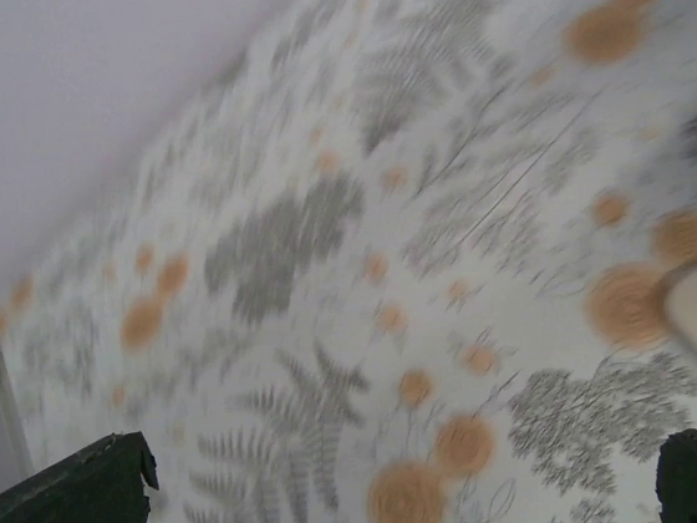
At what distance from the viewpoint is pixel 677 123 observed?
271mm

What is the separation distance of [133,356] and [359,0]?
0.323m

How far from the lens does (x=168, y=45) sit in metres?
0.457

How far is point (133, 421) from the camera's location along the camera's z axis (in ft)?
1.208

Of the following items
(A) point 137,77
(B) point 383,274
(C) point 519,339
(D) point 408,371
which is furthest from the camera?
(A) point 137,77

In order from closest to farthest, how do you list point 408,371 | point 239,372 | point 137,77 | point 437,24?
1. point 408,371
2. point 239,372
3. point 437,24
4. point 137,77

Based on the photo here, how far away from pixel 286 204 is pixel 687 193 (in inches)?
9.70

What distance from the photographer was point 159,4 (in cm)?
43.5

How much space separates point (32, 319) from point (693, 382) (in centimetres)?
47.9

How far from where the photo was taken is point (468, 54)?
14.12 inches

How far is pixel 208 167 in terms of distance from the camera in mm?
440

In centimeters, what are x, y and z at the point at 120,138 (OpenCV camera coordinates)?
(-19.6, -10.6, 48.3)

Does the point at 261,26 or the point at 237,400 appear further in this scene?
the point at 261,26

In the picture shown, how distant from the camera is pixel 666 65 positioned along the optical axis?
28.7 cm

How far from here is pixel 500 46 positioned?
1.142 ft

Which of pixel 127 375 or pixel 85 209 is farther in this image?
pixel 85 209

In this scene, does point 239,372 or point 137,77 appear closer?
point 239,372

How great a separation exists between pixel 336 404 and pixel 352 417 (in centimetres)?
1.3

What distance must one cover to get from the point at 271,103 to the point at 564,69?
0.734 ft

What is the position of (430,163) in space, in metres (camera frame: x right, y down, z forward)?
(0.052, -0.061, 0.337)

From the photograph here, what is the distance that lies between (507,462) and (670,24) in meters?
0.261

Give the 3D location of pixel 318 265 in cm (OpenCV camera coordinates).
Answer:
(-1.9, 0.3, 34.7)

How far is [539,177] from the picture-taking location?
29.7 cm
